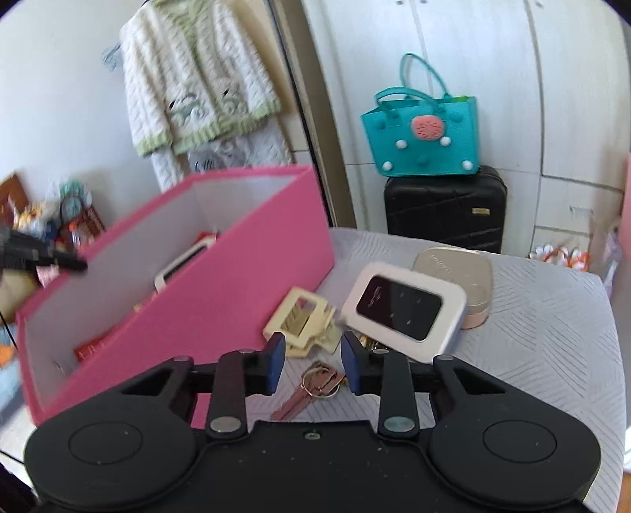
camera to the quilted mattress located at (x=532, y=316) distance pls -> about 192 mm
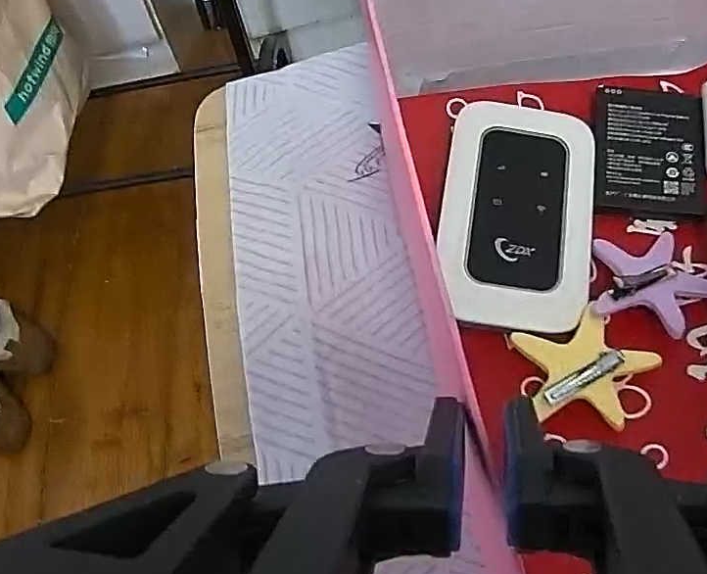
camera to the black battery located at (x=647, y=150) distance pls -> about 284 mm
